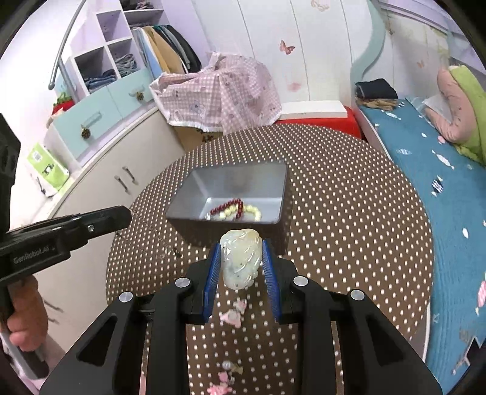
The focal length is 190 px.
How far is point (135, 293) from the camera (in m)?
0.225
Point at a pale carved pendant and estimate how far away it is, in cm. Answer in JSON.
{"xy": [241, 258], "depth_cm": 11.9}
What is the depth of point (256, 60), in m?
1.210
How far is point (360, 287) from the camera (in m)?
0.156
